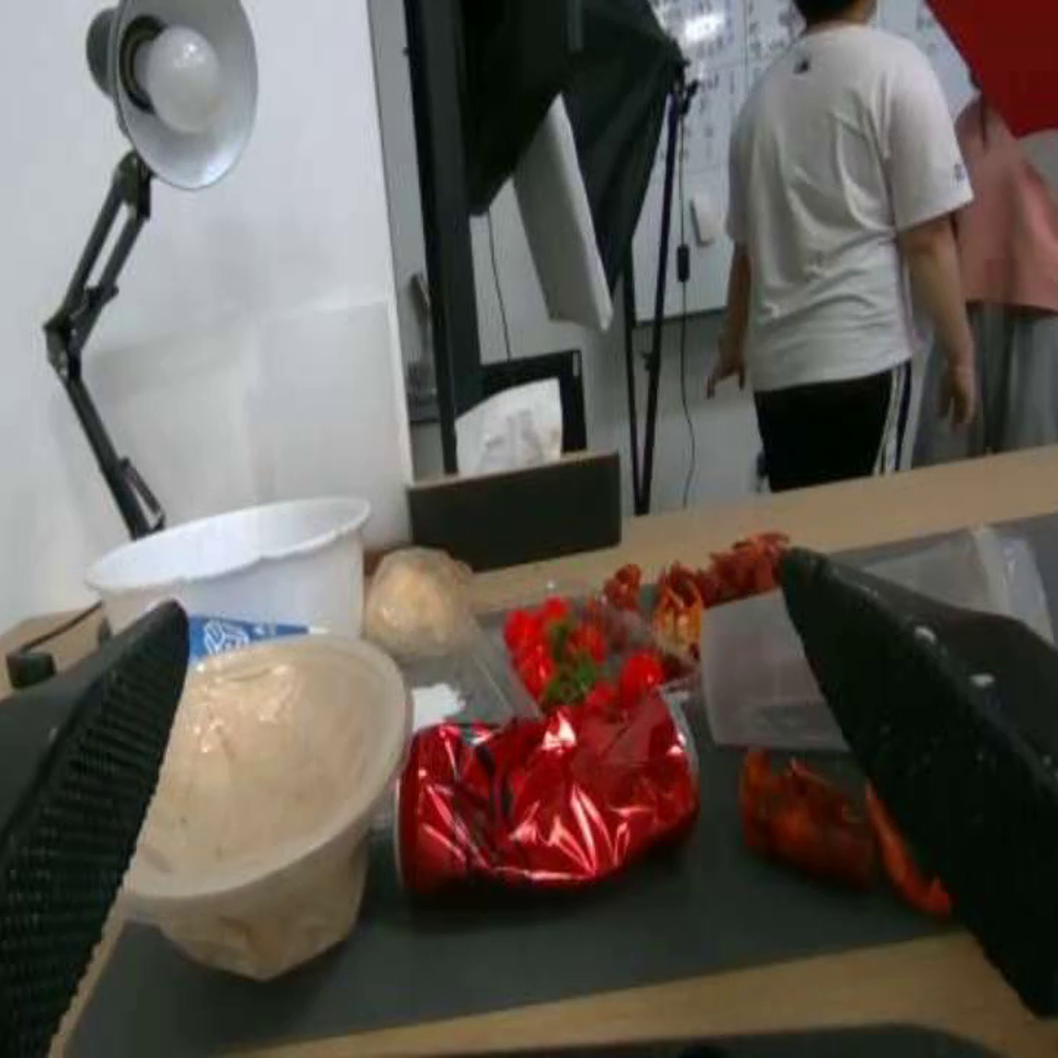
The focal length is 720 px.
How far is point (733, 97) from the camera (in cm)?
248.4
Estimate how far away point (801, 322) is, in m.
1.72
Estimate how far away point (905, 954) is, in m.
0.26
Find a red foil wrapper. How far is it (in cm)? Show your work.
Position in the image: (548, 803)
Endpoints: (395, 822), (695, 779)
Size in pixels = sqrt((695 - 395)^2 + (822 - 779)^2) = 303 px
True size: about 12.8 cm
Distance = focal length * true size / size in pixels = 720 * 12.8 / 303 = 30.4 cm
